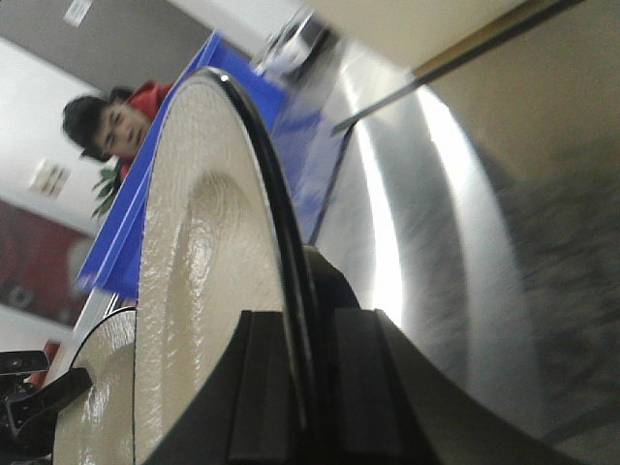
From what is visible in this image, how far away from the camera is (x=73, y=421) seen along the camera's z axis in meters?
0.408

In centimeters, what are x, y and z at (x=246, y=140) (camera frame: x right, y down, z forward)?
(-1.5, -1.8, 11.1)

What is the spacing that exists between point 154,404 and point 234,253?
9.7 centimetres

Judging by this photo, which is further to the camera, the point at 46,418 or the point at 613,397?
the point at 46,418

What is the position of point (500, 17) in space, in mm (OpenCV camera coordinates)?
(176, -184, 446)

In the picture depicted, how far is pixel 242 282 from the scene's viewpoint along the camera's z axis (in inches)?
7.46

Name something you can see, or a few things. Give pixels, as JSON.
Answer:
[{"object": "person", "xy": [110, 127]}, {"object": "desk", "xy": [465, 243]}]

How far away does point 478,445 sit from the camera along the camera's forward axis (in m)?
0.064

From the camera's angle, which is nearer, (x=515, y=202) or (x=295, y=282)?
(x=295, y=282)

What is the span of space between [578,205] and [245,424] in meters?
0.257

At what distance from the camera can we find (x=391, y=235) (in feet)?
1.295

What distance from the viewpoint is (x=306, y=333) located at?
92 mm

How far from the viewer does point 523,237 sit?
0.291 m

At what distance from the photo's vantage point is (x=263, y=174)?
0.107 metres

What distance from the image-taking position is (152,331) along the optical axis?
0.806 feet

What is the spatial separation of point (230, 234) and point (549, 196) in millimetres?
204

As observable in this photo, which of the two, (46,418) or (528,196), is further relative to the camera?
(46,418)

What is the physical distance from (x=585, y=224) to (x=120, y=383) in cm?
35.5
